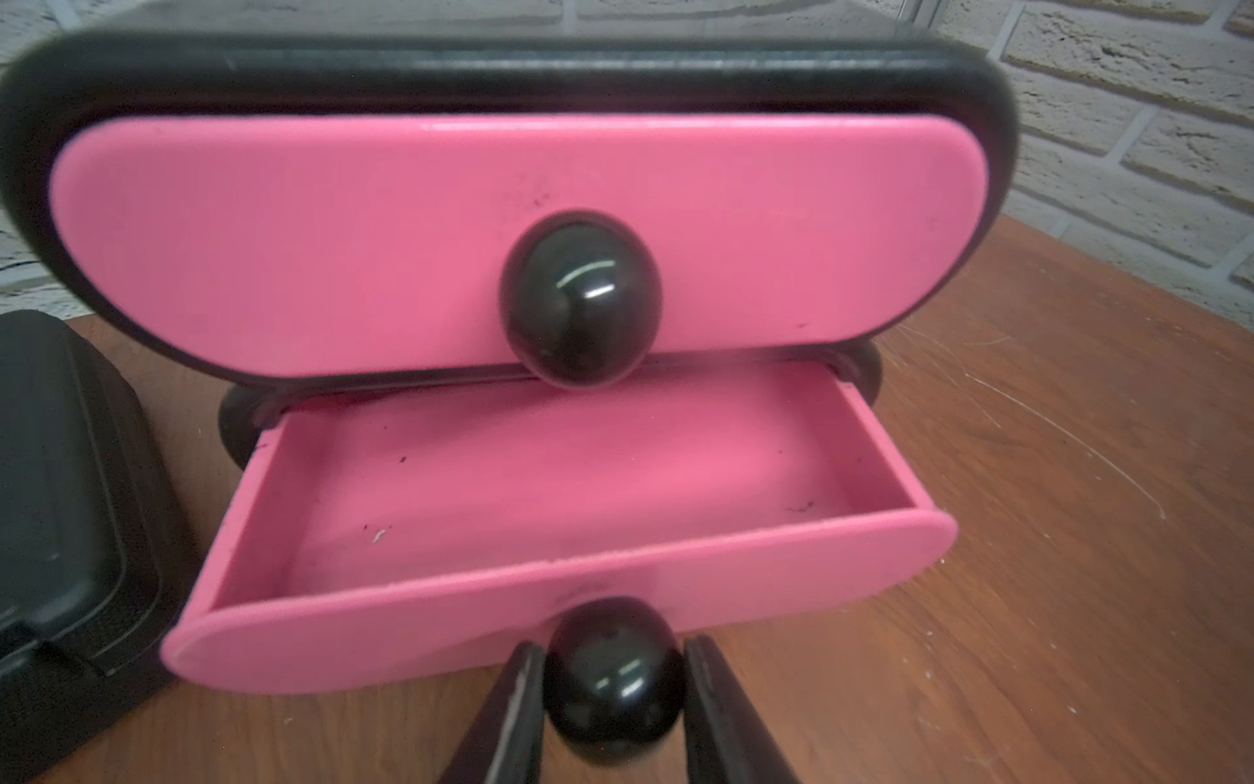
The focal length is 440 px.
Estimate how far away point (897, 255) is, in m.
0.096
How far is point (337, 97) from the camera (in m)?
0.067
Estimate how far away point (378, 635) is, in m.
0.091
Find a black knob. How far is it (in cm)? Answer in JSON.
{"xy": [581, 281], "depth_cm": 7.1}
